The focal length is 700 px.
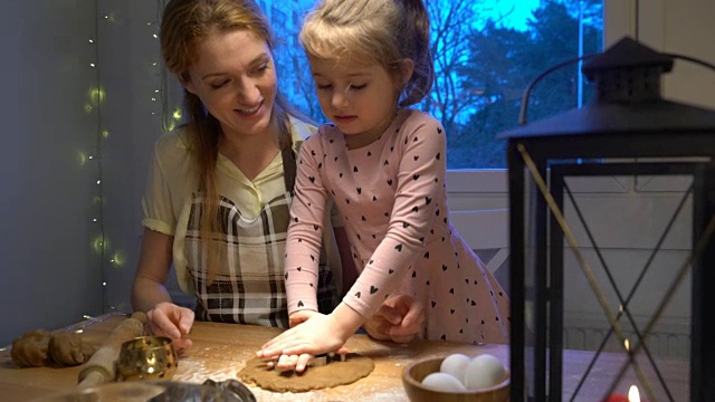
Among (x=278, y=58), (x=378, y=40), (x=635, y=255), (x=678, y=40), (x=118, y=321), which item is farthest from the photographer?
(x=278, y=58)

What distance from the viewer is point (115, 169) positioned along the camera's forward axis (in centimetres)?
274

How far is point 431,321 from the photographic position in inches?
54.7

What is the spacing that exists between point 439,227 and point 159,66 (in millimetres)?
1684

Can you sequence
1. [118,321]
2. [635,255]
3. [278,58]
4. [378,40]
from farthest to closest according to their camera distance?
1. [278,58]
2. [118,321]
3. [378,40]
4. [635,255]

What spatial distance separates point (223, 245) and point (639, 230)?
1090 millimetres

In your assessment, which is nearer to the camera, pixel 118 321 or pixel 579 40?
pixel 118 321

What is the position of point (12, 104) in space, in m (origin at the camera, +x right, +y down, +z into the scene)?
(-1.11, -0.31, 2.26)

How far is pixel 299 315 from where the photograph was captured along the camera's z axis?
1.21 meters

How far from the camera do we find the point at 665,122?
0.57 metres

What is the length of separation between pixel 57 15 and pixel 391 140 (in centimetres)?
177

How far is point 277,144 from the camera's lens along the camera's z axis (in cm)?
162

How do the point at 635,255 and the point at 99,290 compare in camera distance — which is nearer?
the point at 635,255

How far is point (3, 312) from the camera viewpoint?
225 cm

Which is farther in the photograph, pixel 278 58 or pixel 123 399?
pixel 278 58

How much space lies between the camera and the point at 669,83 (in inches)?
81.0

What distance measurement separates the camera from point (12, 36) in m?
2.26

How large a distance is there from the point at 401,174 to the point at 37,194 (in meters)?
1.66

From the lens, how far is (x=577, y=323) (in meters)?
0.67

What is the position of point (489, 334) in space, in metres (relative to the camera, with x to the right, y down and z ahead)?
(0.26, 0.27, 1.41)

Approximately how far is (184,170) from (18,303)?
1.09m

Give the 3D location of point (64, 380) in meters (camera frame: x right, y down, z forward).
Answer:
(-0.47, 0.29, 1.13)

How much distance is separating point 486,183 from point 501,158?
0.12 meters
